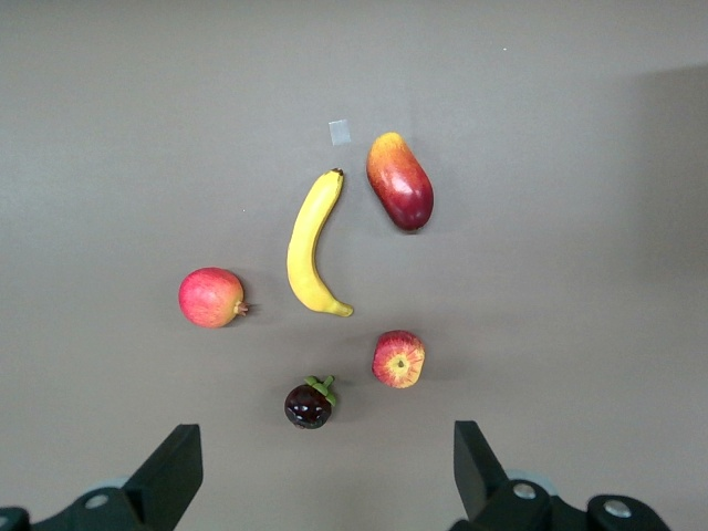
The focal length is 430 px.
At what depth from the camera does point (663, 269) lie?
54.8 cm

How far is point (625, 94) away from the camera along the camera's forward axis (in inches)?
20.67

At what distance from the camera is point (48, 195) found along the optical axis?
578 millimetres

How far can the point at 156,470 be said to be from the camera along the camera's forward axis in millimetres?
118

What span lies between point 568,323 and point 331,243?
33.0 centimetres

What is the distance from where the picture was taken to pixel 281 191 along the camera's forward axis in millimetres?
563

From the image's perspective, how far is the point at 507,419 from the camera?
1.922 ft

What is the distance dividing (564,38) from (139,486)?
0.616 meters

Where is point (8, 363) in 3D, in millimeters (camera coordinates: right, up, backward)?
(-504, -134, -614)

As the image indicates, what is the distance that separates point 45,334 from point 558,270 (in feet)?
2.337

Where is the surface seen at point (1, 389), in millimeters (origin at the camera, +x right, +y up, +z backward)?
(-518, -174, -619)

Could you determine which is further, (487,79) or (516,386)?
(516,386)

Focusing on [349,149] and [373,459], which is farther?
[373,459]

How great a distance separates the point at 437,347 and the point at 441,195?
0.203m

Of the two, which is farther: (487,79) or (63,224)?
(63,224)

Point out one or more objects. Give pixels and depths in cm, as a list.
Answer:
- dark purple fruit [309,404]: 54.3 cm
- small pale tag [341,132]: 55.0 cm
- small red-and-yellow apple [398,358]: 51.8 cm
- red-yellow mango-like fruit [399,179]: 50.0 cm
- round red fruit [211,297]: 52.1 cm
- yellow banana [312,247]: 54.4 cm

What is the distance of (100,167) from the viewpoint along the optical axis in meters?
0.569

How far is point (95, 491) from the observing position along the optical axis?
105 millimetres
